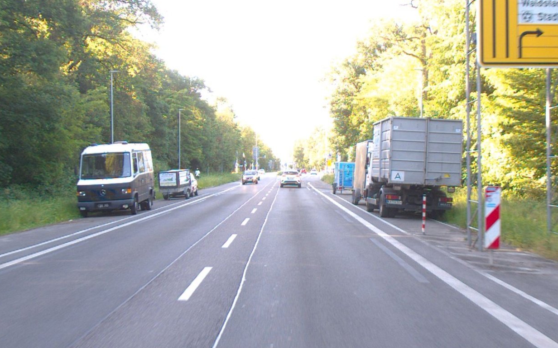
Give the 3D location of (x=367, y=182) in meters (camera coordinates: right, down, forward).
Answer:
(3.94, 0.36, 32.35)

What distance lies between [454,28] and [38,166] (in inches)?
973

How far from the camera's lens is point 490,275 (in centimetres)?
1088

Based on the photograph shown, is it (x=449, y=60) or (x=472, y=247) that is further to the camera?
(x=449, y=60)

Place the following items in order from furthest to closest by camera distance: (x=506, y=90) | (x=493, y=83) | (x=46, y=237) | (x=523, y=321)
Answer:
(x=493, y=83), (x=506, y=90), (x=46, y=237), (x=523, y=321)

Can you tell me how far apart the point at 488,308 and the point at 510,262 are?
14.3 ft

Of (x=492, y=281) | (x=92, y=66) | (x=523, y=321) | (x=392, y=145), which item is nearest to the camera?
(x=523, y=321)

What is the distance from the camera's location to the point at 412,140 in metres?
23.1

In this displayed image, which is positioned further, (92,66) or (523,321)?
(92,66)

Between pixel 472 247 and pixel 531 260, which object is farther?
pixel 472 247

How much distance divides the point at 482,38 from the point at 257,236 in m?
6.60

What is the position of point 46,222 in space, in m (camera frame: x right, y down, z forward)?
(-7.59, 1.50, 24.20)

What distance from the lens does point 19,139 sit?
3921 centimetres

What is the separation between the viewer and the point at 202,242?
15.8 meters

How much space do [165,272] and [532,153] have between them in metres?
24.3

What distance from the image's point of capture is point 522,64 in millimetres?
14048

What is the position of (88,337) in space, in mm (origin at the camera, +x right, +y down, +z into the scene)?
(-1767, 1445, 6856)

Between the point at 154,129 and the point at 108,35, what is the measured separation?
19.9 m

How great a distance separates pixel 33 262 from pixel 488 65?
9141 millimetres

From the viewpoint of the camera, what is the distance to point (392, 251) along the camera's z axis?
13.9 meters

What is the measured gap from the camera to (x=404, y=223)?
21200mm

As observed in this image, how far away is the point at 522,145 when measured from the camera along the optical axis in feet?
103

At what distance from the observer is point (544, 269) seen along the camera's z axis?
466 inches
